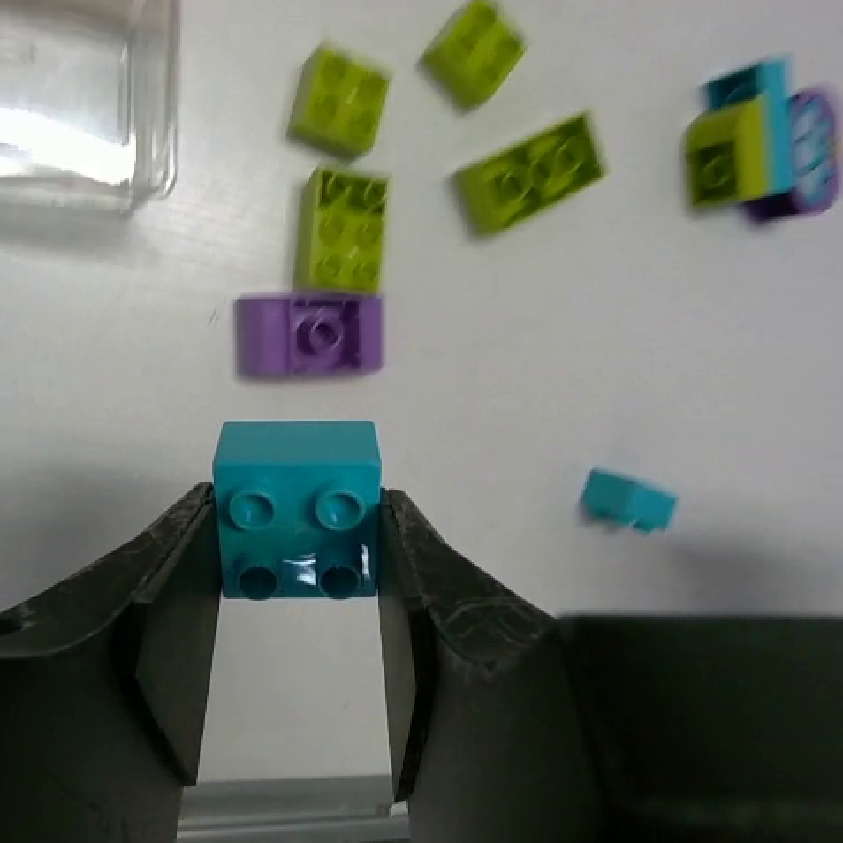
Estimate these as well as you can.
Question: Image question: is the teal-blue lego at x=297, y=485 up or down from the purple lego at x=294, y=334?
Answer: down

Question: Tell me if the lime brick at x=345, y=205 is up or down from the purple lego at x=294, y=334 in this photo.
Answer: up

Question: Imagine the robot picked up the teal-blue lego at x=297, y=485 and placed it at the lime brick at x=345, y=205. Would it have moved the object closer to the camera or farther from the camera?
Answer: farther

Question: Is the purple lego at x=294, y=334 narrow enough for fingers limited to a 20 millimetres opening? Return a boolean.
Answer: false

